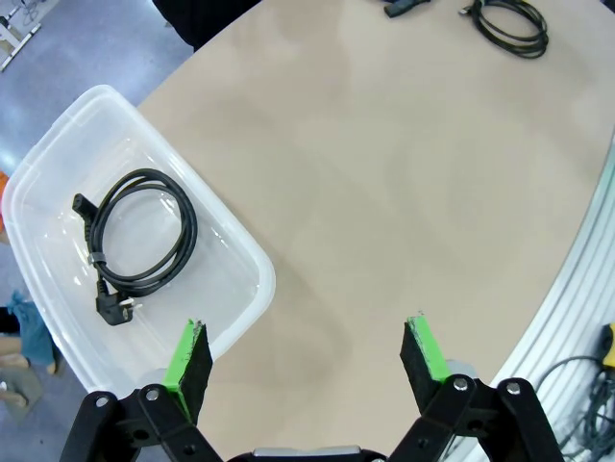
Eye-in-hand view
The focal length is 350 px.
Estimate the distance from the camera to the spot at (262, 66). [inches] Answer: In camera coordinates, the spot at (262, 66) has a depth of 17.9 inches.
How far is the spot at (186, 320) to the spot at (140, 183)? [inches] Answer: distance from the spot at (186, 320) to the spot at (140, 183) is roughly 6.9 inches
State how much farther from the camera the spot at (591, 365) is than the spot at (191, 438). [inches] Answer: The distance from the camera to the spot at (591, 365) exceeds that to the spot at (191, 438) by 15.0 inches.
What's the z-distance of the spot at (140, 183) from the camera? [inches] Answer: The spot at (140, 183) lies at roughly 15.5 inches from the camera.
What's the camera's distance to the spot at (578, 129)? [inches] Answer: The distance from the camera to the spot at (578, 129) comes out to 15.9 inches.
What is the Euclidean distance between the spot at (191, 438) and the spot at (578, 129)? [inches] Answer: A string stretched from the spot at (191, 438) to the spot at (578, 129) would measure 23.6 inches.
